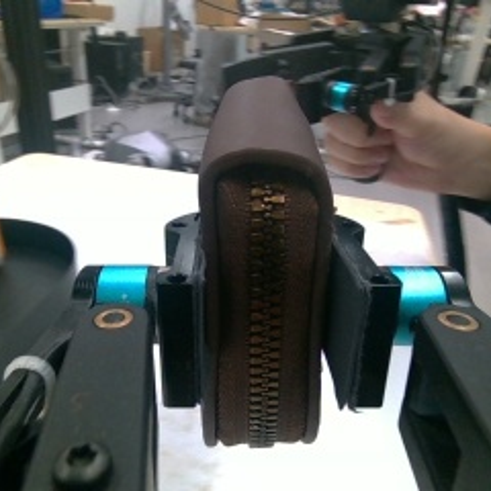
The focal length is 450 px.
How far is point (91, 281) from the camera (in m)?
0.088
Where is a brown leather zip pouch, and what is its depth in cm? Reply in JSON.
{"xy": [264, 183], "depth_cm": 8.0}
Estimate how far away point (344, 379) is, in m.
0.082
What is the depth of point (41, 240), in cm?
38.7
